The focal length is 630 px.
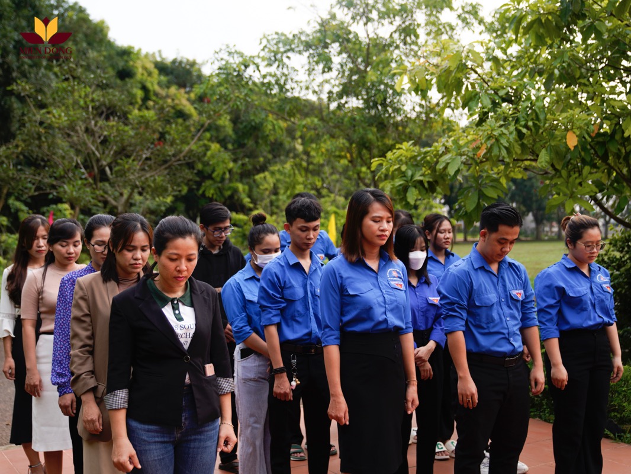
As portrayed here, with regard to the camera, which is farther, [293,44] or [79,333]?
[293,44]

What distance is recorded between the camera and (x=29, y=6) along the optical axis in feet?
45.7

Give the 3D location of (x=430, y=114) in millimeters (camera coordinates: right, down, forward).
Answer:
(1898, -2024, 10367)

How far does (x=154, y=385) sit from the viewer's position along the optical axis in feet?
8.13

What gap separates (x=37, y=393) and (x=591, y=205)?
4.17 m

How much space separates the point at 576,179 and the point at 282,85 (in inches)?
257

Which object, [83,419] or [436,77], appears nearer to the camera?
[83,419]

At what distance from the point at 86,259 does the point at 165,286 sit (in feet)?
47.5

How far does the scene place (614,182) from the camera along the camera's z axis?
567cm

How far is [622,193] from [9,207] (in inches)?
564

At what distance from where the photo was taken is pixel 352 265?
318 cm

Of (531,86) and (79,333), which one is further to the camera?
(531,86)

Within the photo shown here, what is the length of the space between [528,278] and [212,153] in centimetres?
929

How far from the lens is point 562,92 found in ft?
16.8

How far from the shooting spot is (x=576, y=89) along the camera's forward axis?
5445mm

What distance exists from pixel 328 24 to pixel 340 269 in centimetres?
788

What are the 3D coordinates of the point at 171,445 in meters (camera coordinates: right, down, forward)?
(-0.58, 0.84, 2.54)

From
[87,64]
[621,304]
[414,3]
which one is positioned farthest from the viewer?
[87,64]

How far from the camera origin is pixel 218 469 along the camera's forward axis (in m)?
4.59

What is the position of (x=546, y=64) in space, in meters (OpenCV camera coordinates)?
(1.97, -1.46, 5.35)

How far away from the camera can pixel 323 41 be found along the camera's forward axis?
10.2 meters

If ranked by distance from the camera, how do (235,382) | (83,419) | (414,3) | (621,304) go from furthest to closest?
(414,3) > (621,304) > (235,382) > (83,419)

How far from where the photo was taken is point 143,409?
2.47m
